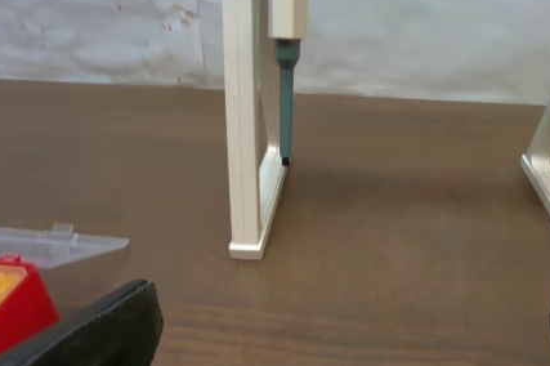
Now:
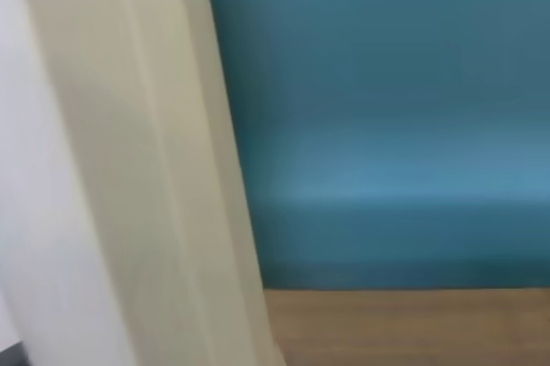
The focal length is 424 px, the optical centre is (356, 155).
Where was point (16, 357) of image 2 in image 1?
on the gripper
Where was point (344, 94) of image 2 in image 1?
out of view
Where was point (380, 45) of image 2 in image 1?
out of view
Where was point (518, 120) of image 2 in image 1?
out of view
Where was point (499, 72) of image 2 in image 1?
out of view
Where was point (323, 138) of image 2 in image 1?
out of view
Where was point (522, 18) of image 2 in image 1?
out of view
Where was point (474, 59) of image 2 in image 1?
out of view
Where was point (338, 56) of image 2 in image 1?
out of view
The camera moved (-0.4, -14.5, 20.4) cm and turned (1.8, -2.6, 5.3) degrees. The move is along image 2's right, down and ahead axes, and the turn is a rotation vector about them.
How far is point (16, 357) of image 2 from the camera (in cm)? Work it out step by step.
Same point in image 1: it moves with the camera, so can't triangulate
Depth ≈ 6.2 cm
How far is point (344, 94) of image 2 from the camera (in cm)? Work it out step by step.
Same point in image 1: out of view, so can't triangulate
Depth ≈ 7.6 cm
